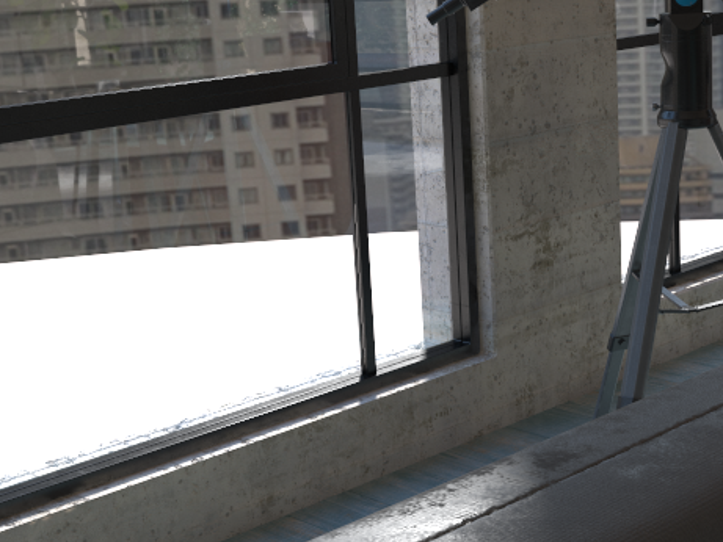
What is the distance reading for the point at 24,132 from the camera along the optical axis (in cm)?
231

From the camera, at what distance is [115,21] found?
7.89 ft

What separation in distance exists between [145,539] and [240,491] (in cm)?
22

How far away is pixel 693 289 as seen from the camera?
3.58 metres

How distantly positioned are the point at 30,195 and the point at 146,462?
0.54m

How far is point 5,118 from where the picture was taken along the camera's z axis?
2.28m

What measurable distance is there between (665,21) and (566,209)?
86 centimetres

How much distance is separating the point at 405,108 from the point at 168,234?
2.09 feet

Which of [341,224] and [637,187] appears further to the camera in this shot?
[637,187]

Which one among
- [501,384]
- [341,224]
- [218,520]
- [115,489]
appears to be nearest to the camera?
[115,489]

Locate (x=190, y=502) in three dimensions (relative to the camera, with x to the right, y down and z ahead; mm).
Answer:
(-314, 424, 2565)

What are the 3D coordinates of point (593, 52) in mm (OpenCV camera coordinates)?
(534, -504, 3186)

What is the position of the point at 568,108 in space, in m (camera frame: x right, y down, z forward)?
(0.47, -0.37, 3.15)

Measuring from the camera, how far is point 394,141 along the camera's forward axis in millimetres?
2895

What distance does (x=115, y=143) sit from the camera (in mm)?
2440

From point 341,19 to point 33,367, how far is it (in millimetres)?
914

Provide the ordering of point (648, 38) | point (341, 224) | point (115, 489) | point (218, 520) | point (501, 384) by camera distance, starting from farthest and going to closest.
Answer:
point (648, 38), point (501, 384), point (341, 224), point (218, 520), point (115, 489)

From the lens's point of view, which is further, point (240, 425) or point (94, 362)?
point (240, 425)

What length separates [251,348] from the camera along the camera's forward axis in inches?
107

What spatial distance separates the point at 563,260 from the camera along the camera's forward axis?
3.21 m

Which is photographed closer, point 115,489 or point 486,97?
point 115,489

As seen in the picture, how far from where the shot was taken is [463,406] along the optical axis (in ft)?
9.97

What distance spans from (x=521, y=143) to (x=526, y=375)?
53 cm
